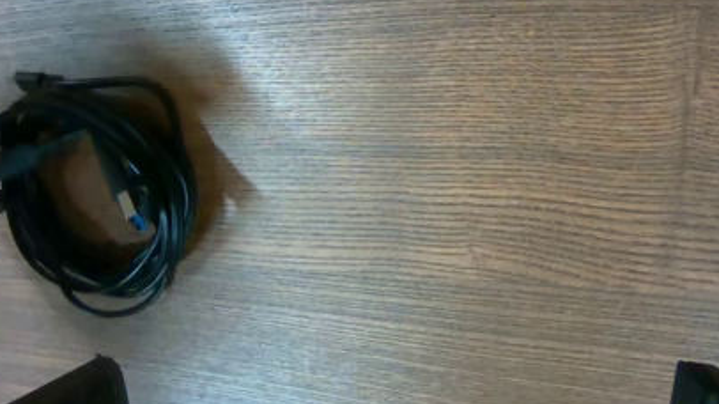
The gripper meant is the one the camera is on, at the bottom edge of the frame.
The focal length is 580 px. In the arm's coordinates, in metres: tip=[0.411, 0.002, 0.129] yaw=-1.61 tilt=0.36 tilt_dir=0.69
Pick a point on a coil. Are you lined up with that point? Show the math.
Coil: pixel (174, 199)
Going straight down, the gripper lands at: (494, 213)
Offset right in the image: about -0.137 m
Offset up in the image: about 0.001 m
Image right, in the arm's axes = (cos(yaw), sin(yaw)) = (cos(-1.61), sin(-1.61)) = (-0.039, -0.999)
Image up, in the arm's axes = (-sin(yaw), cos(yaw)) = (0.999, -0.039)
Move = offset right * image right + offset up * image up = -0.137 * (-0.039, -0.999) + 0.001 * (0.999, -0.039) = (0.006, 0.137) m
Goal = tip + move = (0.411, 0.002) + (0.006, 0.137) = (0.417, 0.139) m
Length of the move = sqrt(0.006^2 + 0.137^2) = 0.137 m
Lined up (within 0.02 m)? 0.137 >= 0.02, so no
